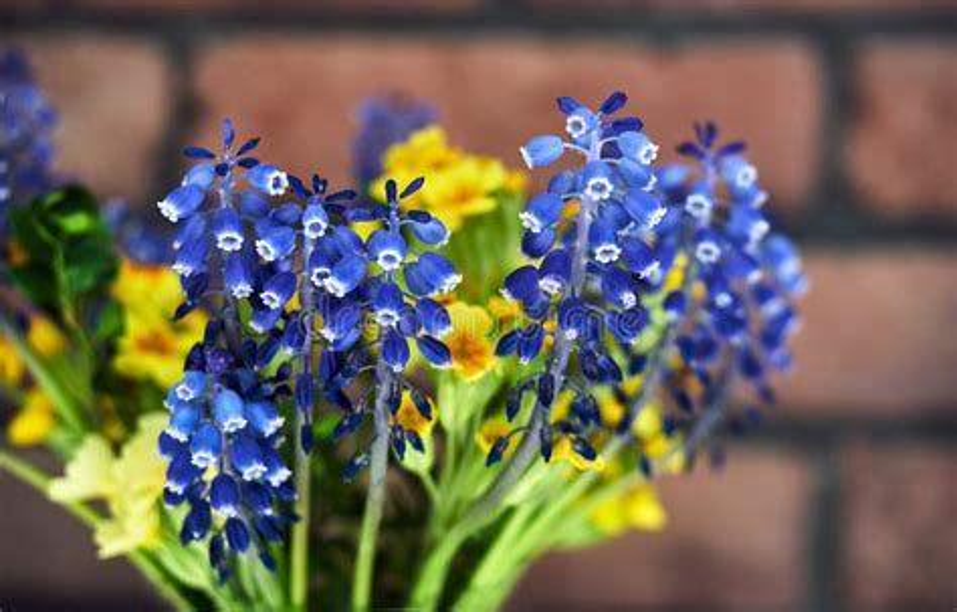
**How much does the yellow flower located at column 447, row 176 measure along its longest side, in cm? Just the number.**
2.9

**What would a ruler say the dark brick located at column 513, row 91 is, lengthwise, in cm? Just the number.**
18.0

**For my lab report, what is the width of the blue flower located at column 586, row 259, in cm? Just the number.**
2.3

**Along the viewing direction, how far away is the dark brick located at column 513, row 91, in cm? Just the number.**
57.2

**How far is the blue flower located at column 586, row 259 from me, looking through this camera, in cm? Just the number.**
35.3

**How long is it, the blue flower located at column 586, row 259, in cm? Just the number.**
6.6

